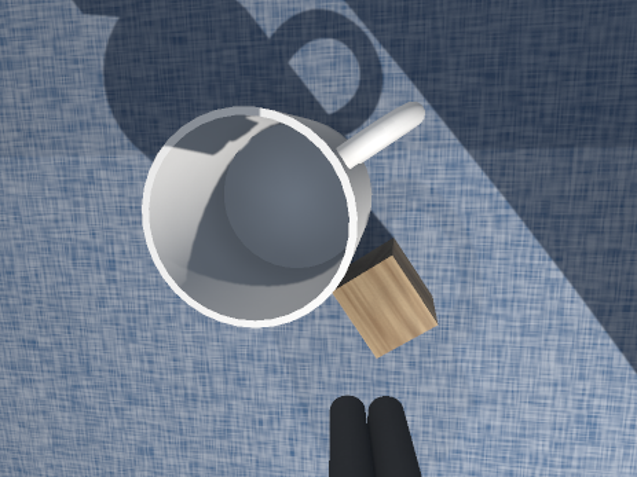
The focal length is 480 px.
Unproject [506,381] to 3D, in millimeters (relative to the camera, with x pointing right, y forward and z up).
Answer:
(104, 264, -79)

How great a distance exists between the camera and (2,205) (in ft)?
0.97

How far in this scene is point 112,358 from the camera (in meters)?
0.30

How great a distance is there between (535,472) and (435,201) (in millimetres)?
166

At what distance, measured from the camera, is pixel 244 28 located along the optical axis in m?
0.25

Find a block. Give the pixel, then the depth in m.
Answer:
(385, 298), 0.223 m

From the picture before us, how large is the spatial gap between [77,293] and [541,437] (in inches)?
11.36

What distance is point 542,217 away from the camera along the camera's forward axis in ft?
0.80

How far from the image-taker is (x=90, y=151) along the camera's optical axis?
0.919 ft

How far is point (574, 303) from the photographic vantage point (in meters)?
0.25

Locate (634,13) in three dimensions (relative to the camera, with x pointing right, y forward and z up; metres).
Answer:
(0.146, 0.220, 0.104)

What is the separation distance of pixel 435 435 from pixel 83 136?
10.59 inches

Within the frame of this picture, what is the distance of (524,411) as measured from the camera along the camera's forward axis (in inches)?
10.47

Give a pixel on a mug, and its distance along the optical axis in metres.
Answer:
(262, 209), 0.265 metres

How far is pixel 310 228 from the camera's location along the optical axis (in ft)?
0.86
